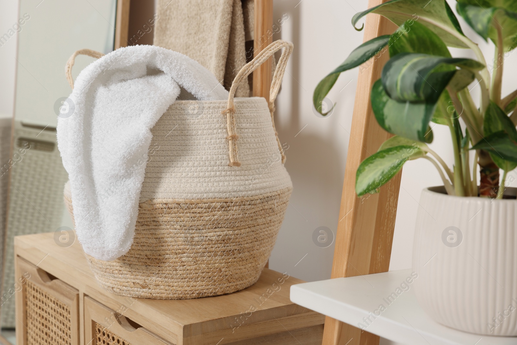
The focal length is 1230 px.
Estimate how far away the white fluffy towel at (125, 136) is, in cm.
173.6
